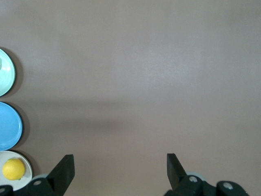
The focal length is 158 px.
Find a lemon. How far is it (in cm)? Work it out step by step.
Location: (13, 169)
Edge pixels: (13, 158), (13, 180)
Size in the image = 180 - 158 = 22 px
Actual size: about 7.8 cm
Distance from the camera = focal length * actual size / size in the image = 158 * 7.8 / 22 = 56.0 cm
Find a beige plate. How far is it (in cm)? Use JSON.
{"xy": [28, 165], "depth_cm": 61.4}
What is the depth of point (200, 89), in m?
0.59
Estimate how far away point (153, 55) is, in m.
0.58
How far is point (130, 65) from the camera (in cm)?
58.8
